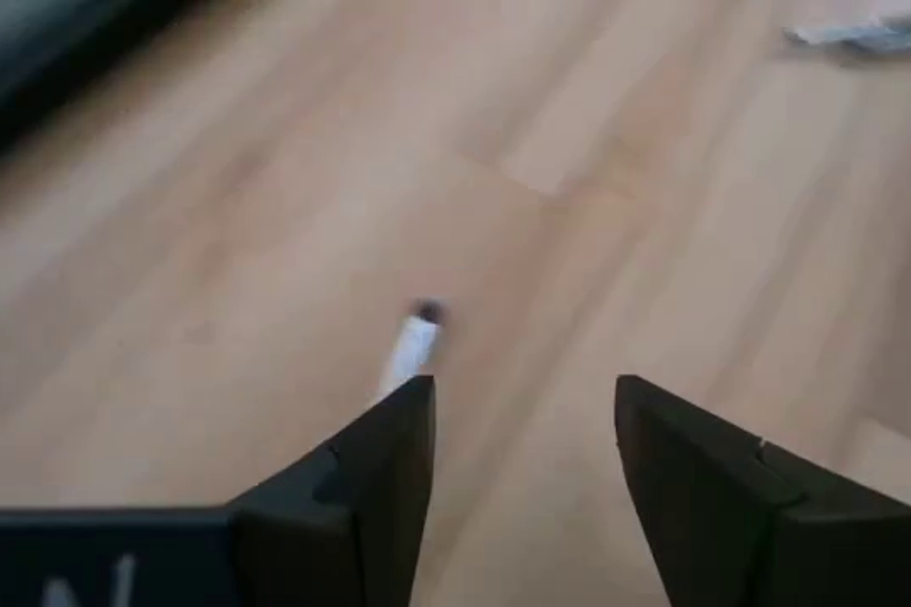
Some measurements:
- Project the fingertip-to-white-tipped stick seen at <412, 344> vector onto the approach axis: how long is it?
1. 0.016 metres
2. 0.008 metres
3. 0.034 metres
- 3
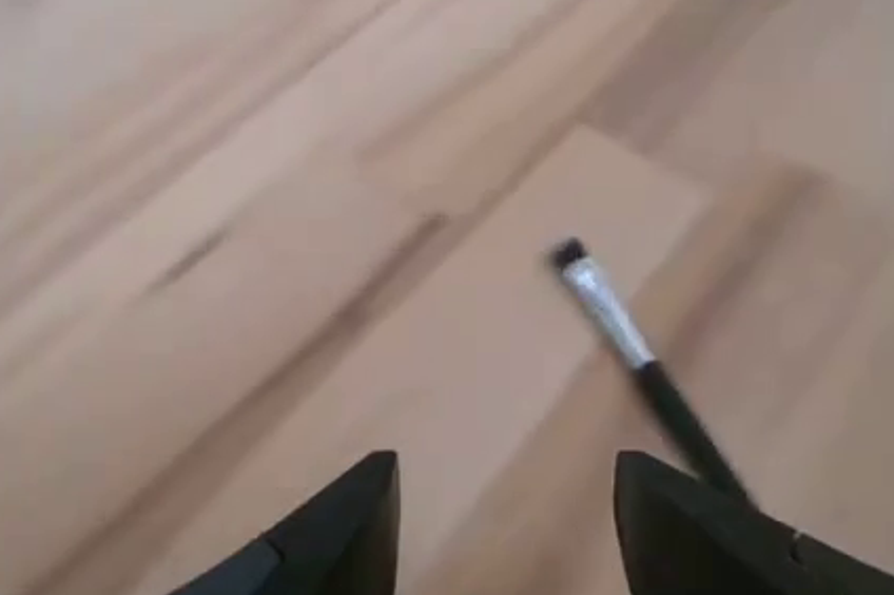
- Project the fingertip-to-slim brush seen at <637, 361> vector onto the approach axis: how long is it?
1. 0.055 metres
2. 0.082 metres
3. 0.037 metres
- 1
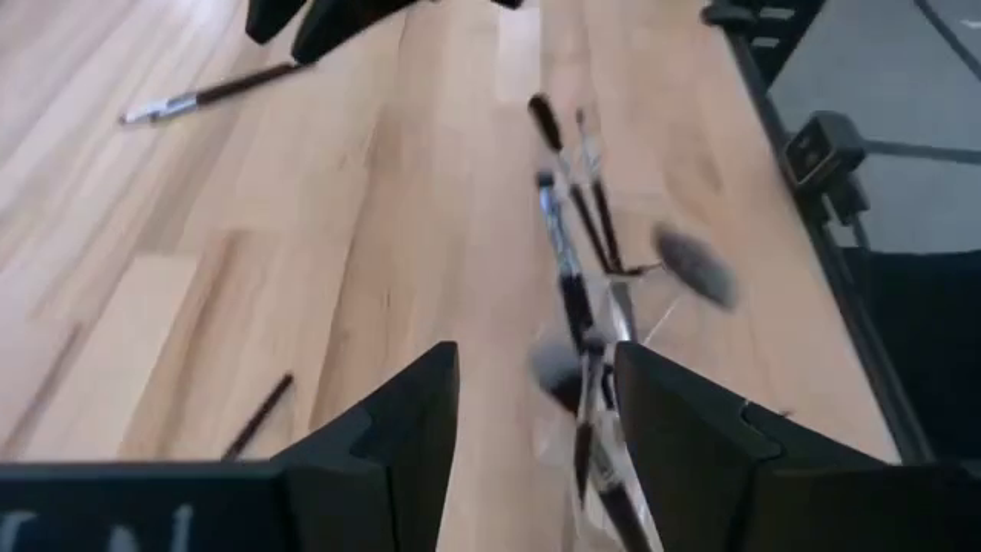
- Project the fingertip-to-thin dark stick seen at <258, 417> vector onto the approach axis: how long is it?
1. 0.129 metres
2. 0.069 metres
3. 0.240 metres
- 1
